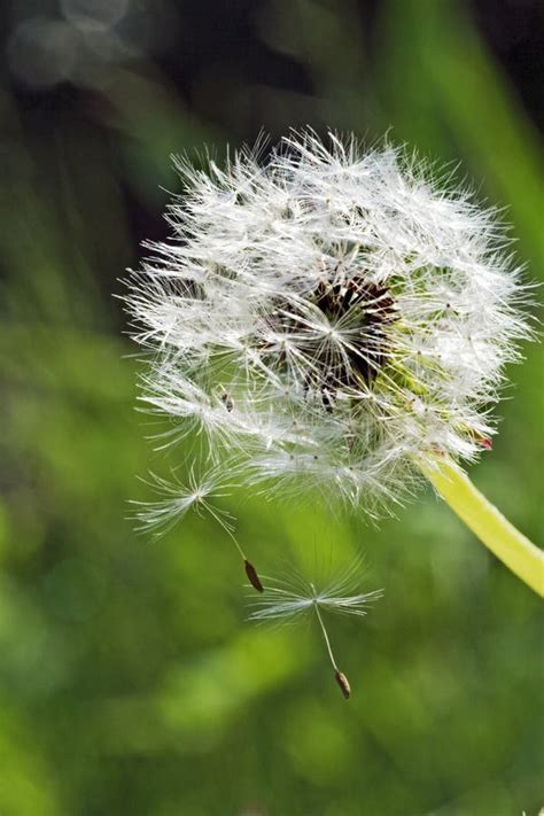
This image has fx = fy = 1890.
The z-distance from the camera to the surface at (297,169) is 0.210 meters.
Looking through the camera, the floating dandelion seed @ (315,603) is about 0.204 meters away.
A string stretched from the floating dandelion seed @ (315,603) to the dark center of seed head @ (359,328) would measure 0.034 meters.
